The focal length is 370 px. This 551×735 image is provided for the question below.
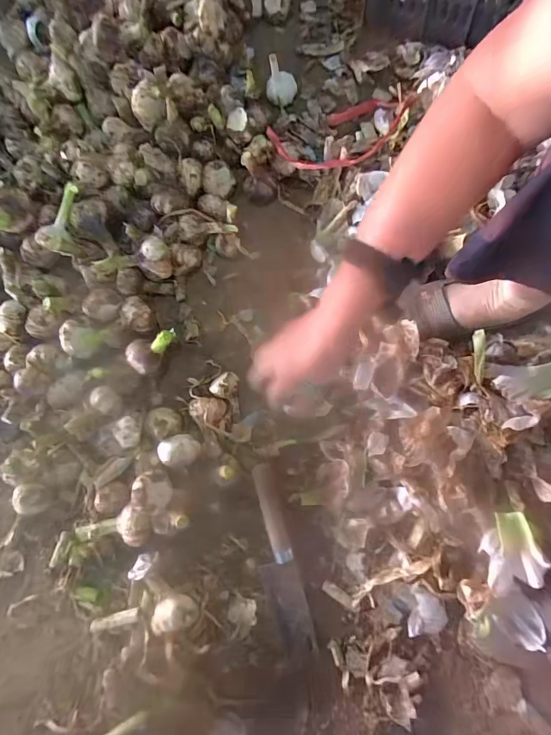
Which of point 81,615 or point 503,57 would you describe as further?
point 81,615

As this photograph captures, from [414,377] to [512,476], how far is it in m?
0.172

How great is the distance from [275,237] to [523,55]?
380 mm

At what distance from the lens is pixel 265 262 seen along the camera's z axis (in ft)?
1.870

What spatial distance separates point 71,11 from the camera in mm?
661

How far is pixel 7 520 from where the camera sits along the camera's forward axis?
0.505 metres

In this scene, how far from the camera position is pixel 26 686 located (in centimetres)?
43.9

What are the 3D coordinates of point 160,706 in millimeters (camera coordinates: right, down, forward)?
(-132, 391, 429)

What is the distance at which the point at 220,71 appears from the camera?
61.0 centimetres

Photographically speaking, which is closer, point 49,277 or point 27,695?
point 27,695

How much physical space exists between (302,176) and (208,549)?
1.869 feet

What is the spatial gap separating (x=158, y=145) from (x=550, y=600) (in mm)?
781

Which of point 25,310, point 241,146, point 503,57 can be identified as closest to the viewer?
point 503,57

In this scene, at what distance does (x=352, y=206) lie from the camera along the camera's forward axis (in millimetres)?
536

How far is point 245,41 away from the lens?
66.1cm

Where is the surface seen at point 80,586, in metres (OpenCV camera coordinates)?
(-0.245, 0.276, 0.468)

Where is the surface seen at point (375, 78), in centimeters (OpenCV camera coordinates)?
(16.6, -47.7, 61.5)

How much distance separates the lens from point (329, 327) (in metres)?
0.354

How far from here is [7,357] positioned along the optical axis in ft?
1.736

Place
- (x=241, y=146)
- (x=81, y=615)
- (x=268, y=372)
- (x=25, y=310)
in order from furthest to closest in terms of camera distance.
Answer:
(x=241, y=146) → (x=25, y=310) → (x=81, y=615) → (x=268, y=372)

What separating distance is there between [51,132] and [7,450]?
1.587 feet

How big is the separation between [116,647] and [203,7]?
2.954 feet
